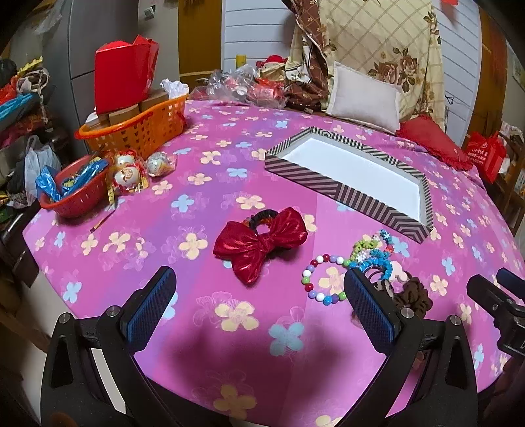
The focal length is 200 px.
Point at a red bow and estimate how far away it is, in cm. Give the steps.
Location: (238, 243)
Opposite edges: (230, 260), (294, 210)
Span in pixels = √((294 − 230)² + (260 − 210)²) = 81 px
True span ≈ 9.7 cm
Depth = focal length × true span ÷ span in pixels = 200 × 9.7 ÷ 81 = 24.0 cm
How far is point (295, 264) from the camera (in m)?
0.24
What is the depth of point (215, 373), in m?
0.14
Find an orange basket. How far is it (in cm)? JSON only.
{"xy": [144, 132], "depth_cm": 38.6}
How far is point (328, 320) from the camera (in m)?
0.19
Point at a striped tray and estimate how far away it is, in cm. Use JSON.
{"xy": [416, 230], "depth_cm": 25.3}
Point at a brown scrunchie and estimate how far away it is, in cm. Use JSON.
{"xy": [414, 295], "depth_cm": 17.6}
